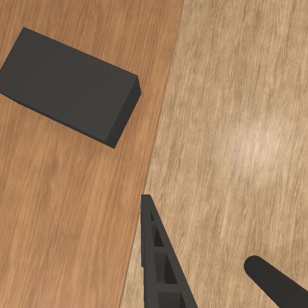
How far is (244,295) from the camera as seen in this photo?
3.486 feet

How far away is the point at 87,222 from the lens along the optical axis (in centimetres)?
47.0

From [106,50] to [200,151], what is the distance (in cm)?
72.0

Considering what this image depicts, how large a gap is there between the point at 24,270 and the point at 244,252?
889 millimetres

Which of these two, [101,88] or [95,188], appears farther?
[95,188]

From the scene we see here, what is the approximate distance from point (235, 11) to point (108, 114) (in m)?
1.092

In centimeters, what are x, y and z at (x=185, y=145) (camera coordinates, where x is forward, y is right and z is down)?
(114.1, 13.5, -3.5)

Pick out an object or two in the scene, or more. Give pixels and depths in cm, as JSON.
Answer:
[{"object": "box", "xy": [68, 87], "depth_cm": 41.3}]

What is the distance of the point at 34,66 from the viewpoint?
1.374ft

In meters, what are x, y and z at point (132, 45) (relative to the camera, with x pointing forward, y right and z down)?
(0.509, -0.044, -0.213)

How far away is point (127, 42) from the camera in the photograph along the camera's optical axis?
0.510 meters

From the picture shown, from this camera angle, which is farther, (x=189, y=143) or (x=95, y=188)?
(x=189, y=143)

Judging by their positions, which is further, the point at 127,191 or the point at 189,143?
the point at 189,143

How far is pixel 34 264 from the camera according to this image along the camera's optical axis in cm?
46.3

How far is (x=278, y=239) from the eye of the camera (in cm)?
108.6

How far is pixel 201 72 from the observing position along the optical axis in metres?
1.179

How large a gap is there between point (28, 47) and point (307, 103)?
3.716 feet

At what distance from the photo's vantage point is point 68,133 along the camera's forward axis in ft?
1.610
